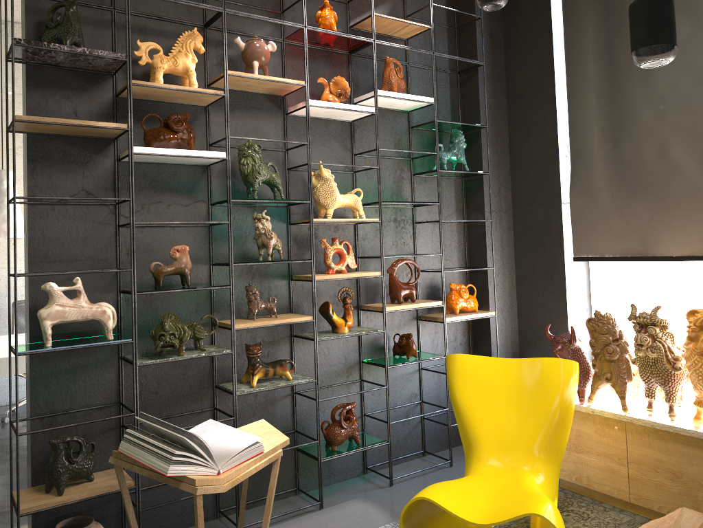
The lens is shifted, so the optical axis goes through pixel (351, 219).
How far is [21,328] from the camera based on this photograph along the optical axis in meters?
2.90

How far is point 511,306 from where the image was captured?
451 cm

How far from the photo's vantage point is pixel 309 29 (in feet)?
11.6

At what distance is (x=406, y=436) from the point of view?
4.10 m

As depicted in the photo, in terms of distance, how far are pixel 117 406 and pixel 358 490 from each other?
1510mm

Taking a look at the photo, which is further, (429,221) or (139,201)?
(429,221)

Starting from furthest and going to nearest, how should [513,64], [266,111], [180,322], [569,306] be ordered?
1. [513,64]
2. [569,306]
3. [266,111]
4. [180,322]

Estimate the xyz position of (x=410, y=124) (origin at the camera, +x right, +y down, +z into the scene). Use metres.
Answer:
(0.41, -0.67, 4.28)

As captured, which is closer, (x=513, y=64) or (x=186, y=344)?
(x=186, y=344)

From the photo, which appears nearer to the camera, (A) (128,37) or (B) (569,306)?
(A) (128,37)

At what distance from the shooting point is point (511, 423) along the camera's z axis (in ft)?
9.58

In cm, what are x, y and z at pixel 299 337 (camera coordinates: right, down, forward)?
(-31, 69, 359)

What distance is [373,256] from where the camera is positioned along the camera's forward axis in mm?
4037

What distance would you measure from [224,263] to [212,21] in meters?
1.33

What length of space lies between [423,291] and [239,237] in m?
1.44

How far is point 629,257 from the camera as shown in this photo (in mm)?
3811

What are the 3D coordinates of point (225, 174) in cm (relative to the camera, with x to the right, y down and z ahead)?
(-72, -26, 347)

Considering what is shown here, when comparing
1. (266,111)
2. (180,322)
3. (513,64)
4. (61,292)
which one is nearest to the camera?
(61,292)

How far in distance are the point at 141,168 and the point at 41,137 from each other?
0.49 m

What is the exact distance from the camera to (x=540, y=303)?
4.37 m

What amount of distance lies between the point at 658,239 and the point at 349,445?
2227 millimetres

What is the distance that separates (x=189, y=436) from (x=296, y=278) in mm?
1378

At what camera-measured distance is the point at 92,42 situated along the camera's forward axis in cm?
310
